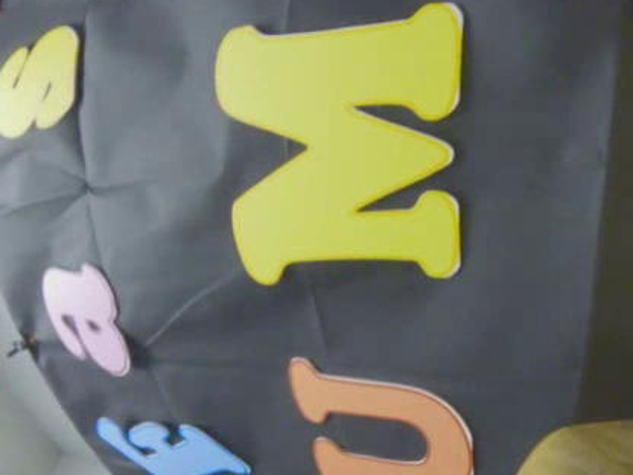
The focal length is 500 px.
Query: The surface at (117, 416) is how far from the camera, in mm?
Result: about 941 millimeters
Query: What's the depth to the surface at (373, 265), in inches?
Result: about 25.1 inches
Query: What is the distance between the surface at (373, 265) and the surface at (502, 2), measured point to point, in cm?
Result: about 39.2 centimeters
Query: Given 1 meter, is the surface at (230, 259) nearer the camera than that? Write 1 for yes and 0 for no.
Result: 1
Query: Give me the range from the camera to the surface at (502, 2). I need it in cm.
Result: about 48.0 centimeters
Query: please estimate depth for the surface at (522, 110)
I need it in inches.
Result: about 20.3 inches
